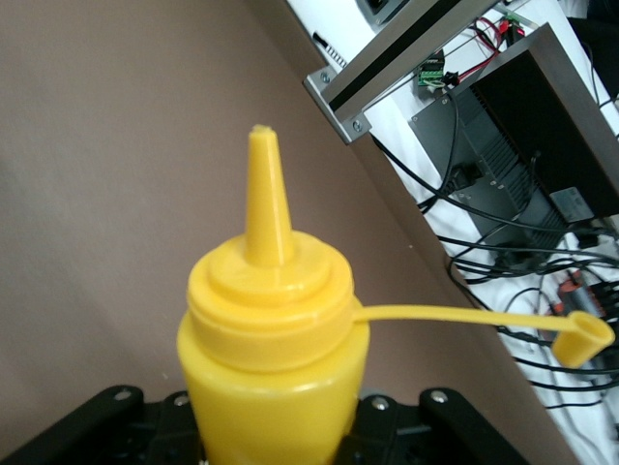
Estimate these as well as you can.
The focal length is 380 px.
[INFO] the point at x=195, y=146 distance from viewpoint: 30.9 cm.
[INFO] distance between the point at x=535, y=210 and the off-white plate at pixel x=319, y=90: No off-white plate in view.
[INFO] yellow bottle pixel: x=270, y=357
